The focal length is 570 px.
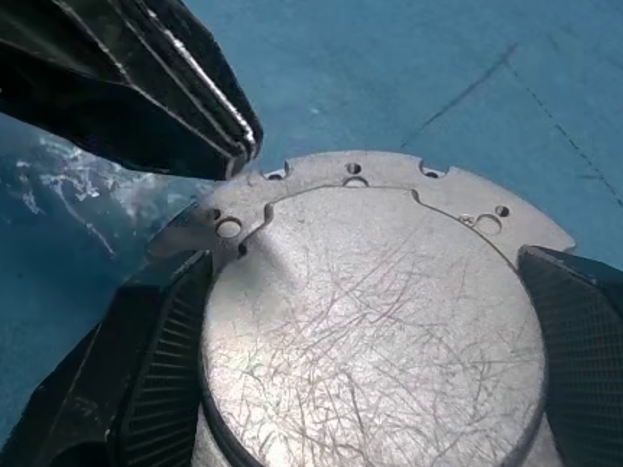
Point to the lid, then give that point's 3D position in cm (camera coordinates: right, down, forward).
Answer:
[372, 350], at (0.9, 1.8, 9.0)

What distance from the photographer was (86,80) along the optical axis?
7.9 centimetres

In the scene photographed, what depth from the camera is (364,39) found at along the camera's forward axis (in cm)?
19.9

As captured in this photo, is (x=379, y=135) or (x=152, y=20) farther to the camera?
(x=379, y=135)

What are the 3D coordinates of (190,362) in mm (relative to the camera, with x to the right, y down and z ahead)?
(-18, 19, 87)

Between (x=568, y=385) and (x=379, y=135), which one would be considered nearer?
(x=568, y=385)

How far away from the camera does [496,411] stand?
0.085m

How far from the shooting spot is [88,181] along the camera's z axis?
156 millimetres

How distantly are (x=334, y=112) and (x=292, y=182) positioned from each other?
67 mm

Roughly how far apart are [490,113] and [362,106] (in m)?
0.041

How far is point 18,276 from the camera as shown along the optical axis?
0.139 m

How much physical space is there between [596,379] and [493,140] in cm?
10.8

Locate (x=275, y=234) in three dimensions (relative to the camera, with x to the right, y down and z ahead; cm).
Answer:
(-0.7, 0.0, 10.5)

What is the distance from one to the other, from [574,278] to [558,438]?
24mm

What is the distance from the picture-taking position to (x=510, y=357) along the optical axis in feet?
0.295

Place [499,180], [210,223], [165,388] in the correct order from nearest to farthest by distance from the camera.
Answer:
1. [165,388]
2. [210,223]
3. [499,180]

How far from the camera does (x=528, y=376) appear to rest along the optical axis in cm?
8.8

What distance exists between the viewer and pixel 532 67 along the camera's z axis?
195 millimetres
